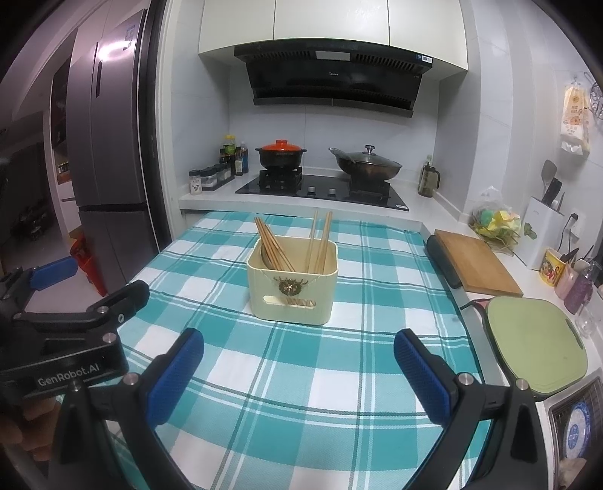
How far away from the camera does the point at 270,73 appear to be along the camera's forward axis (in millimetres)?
881

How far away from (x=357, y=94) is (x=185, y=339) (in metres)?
1.284

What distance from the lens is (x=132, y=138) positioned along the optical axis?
28.50 inches

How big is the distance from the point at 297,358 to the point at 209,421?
0.185 meters

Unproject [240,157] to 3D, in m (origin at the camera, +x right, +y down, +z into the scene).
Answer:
(-0.335, -0.602, 1.233)

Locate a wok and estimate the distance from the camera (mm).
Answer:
(366, 162), 872 mm

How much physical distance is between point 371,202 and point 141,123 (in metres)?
1.021

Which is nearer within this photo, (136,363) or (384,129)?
(136,363)

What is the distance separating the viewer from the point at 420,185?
1.127 m

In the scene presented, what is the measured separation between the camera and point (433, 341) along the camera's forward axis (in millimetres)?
394

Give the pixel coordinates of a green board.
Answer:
(535, 339)

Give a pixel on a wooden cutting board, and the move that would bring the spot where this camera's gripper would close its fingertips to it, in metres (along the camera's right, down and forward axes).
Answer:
(479, 262), offset (0.511, -0.032, 0.377)

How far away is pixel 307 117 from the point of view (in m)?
1.146

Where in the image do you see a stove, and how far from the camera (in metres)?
(320, 190), 1.015 metres

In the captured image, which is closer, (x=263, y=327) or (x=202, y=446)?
(x=202, y=446)

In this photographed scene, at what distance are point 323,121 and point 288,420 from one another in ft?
4.431

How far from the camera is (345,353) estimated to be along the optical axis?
0.385 m

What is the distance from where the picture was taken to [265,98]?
1.043 meters

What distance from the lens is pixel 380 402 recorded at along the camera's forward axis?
0.299 meters

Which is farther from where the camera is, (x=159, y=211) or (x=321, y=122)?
(x=321, y=122)

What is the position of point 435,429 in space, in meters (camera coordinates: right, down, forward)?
(0.216, 0.263, 0.241)

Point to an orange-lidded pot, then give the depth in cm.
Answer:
[281, 153], 97.2 cm
